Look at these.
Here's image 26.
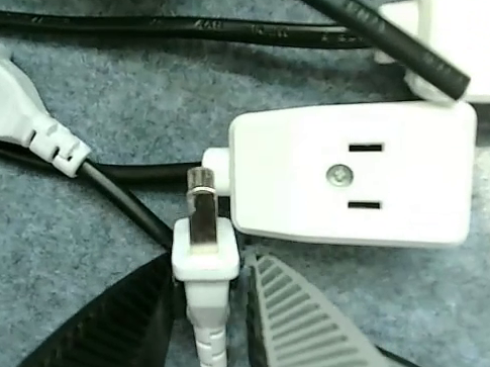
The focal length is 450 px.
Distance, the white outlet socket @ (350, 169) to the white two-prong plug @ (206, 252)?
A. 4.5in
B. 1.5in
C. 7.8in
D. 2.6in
B
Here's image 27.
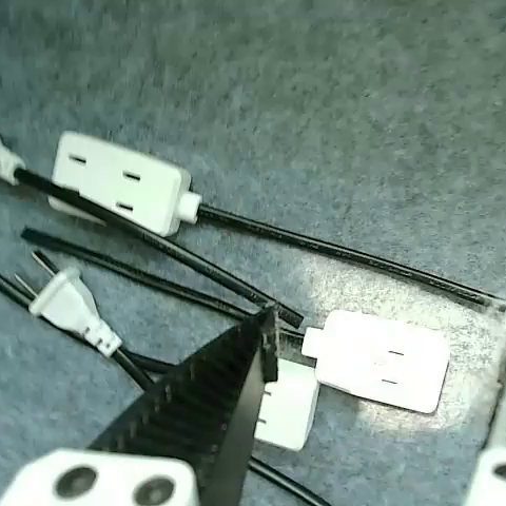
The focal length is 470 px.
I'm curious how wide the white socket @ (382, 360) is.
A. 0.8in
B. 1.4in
B
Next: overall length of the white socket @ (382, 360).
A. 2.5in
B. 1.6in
A
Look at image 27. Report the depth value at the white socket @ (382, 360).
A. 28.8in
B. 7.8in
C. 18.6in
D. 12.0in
B
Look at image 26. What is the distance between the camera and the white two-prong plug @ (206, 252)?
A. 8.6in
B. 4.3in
B
